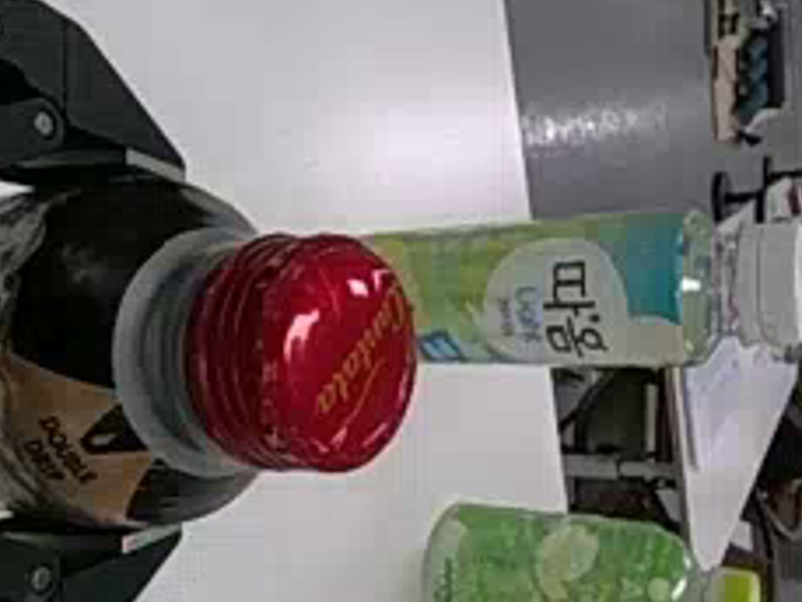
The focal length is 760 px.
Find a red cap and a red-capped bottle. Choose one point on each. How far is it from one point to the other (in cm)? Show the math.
Red cap: pixel (302, 358), depth ≈ 10.1 cm
Red-capped bottle: pixel (131, 351), depth ≈ 10.9 cm
Difference in the image plane ≈ 2.7 cm
Depth difference = 10.9 − 10.1 = 0.8 cm
Straight-line distance = √(difference in the image plane² + depth difference²) = √(2.7² + 0.8²) = 2.8 cm
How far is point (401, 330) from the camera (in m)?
0.126
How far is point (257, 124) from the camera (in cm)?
27.7
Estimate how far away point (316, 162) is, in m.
0.305
